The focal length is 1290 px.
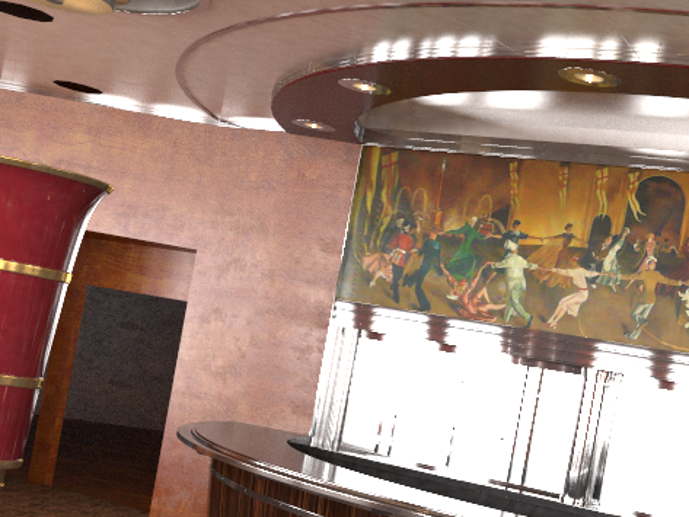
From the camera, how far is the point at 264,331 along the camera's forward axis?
1108cm

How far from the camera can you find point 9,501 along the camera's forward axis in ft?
37.1

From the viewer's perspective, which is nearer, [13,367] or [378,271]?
[13,367]

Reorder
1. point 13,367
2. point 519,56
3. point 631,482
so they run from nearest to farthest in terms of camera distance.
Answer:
point 13,367 < point 519,56 < point 631,482

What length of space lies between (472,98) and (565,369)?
220cm

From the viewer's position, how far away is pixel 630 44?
6.71m

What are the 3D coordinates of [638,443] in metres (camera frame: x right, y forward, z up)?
(2.22, 9.55, -1.39)

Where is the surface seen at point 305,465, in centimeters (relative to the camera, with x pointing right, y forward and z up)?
(-25, 799, -128)

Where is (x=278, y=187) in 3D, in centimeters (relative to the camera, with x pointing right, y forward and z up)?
(-55, 1119, 60)

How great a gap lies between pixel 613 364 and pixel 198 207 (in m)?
4.08

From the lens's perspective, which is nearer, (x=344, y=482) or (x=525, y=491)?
(x=344, y=482)

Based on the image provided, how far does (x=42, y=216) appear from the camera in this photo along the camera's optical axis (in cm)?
266

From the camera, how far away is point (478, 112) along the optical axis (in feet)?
33.3

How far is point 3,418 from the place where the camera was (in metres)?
2.67

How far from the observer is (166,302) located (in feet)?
73.0

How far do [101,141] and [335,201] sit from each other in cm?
225

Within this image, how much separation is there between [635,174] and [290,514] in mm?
3904

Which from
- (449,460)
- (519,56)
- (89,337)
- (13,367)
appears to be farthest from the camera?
(89,337)

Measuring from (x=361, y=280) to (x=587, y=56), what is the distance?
431 cm

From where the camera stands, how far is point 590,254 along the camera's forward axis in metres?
9.81

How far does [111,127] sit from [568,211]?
425 centimetres

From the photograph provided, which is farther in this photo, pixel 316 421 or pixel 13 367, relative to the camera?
pixel 316 421

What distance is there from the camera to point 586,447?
9.58m
